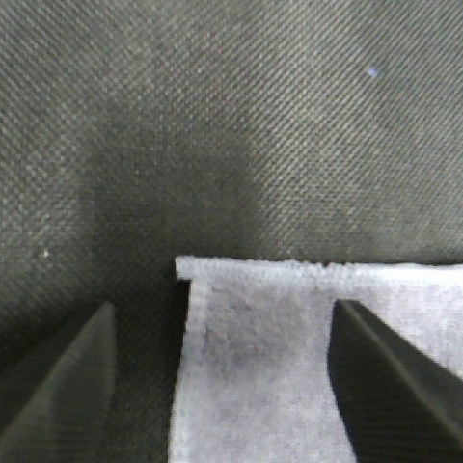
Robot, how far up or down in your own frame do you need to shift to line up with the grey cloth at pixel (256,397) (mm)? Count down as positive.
23

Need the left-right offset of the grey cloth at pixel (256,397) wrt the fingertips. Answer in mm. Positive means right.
10

